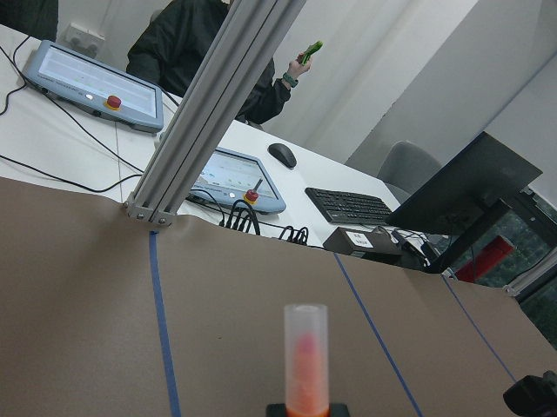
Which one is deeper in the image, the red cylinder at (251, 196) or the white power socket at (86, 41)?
the white power socket

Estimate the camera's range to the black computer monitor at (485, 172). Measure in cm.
about 104.8 cm

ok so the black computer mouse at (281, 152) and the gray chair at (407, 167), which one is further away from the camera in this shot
the gray chair

